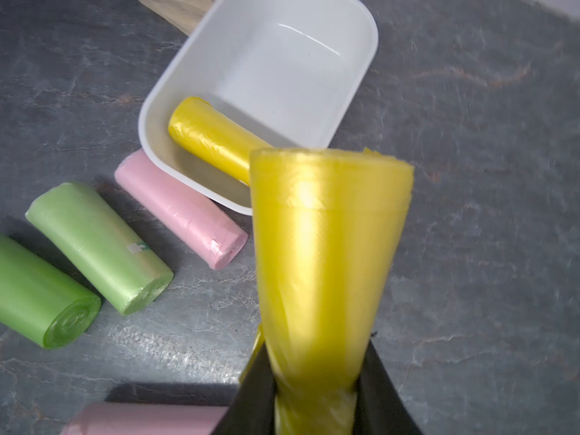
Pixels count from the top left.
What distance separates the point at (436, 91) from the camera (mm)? About 302 millimetres from the camera.
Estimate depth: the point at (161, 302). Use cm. It's 26.5 centimetres away.
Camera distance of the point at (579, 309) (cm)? I'd estimate 26.0 centimetres.
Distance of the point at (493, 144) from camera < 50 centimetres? yes
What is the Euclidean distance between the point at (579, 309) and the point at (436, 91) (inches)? roughly 11.8 inches
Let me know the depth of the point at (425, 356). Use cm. 25.4 centimetres, roughly.
